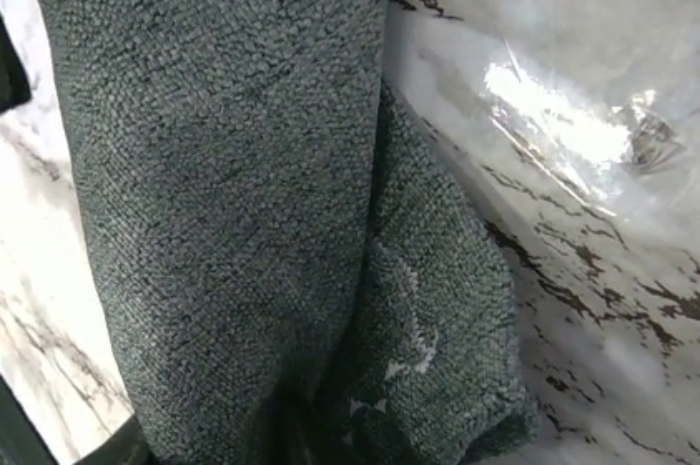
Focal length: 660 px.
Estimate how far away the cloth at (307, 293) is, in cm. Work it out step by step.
Actual size ~ 6.2 cm
Endpoints: (109, 328), (501, 259)
Size in pixels = sqrt((501 - 109)**2 + (328 - 259)**2) = 398 px
Distance from the camera = focal length * actual size / size in pixels = 660 * 6.2 / 398 = 10.3 cm
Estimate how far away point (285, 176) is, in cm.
9.9
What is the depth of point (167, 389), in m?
0.104
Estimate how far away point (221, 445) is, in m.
0.107
